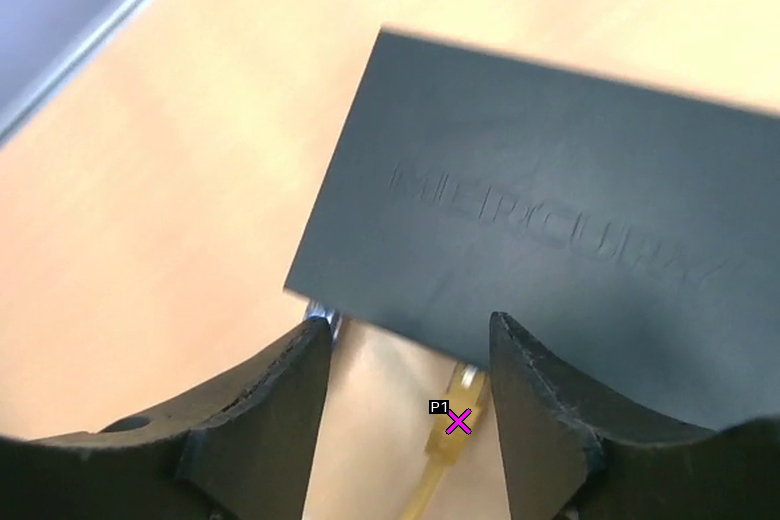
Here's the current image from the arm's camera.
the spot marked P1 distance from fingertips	4.0 cm
